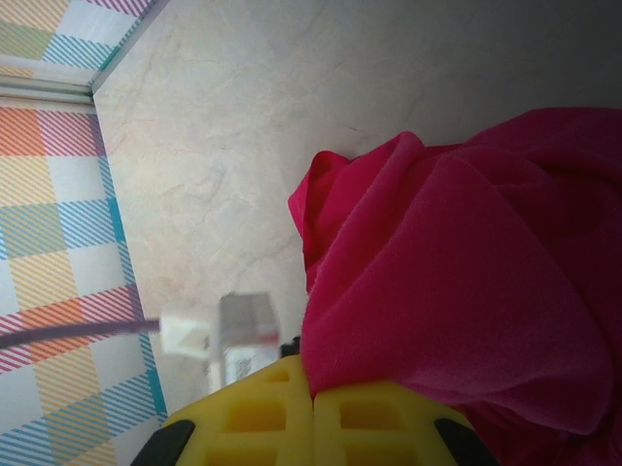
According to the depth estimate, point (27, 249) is 63.6 cm from the camera.
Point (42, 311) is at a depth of 63.4 cm.
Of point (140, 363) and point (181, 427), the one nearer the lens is point (181, 427).
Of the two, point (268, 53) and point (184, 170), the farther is point (184, 170).
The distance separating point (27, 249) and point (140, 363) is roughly 28.5 cm.
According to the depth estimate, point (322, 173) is 35.1 cm from the camera.
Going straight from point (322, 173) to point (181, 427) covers 30.5 cm.
